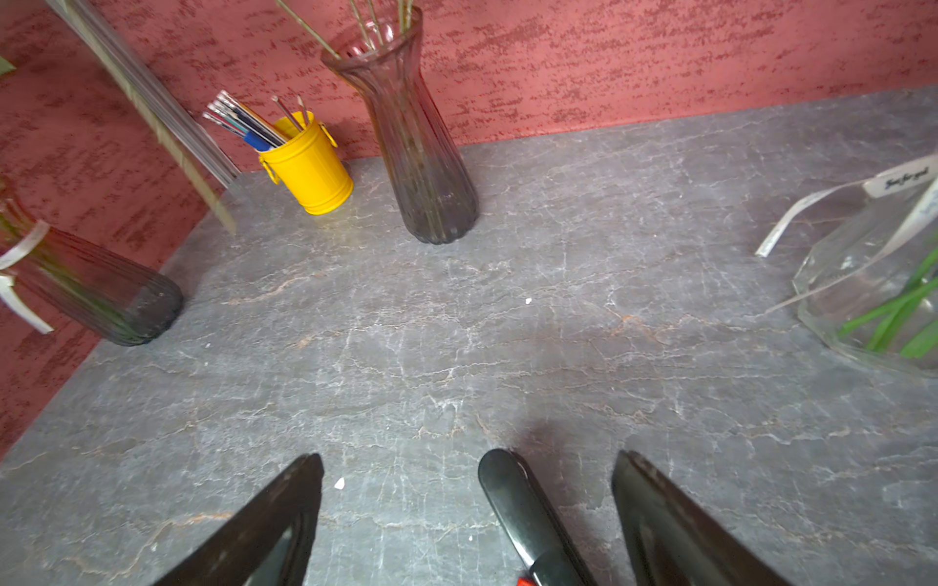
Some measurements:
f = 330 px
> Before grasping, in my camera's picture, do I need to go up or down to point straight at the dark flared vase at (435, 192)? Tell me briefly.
I'd say up.
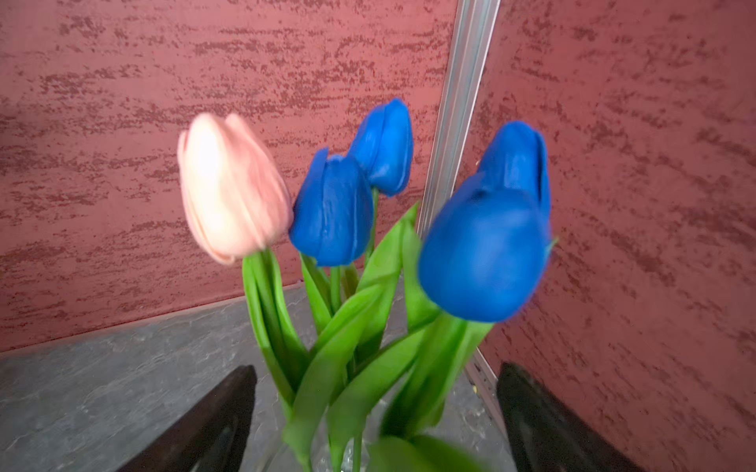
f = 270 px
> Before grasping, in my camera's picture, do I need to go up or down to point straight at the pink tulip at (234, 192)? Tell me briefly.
I'd say up.
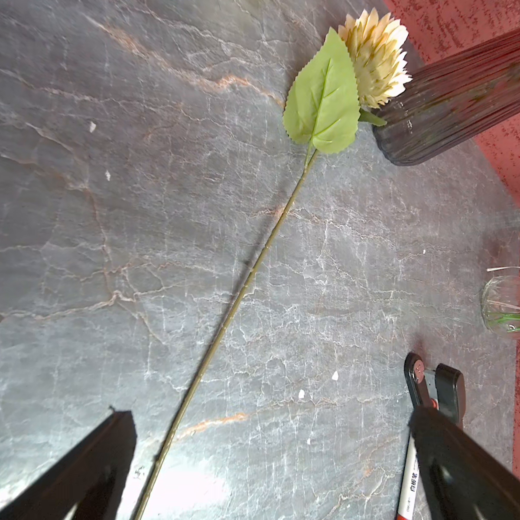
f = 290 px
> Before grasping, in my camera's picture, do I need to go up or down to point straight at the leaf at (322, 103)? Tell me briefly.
I'd say up.
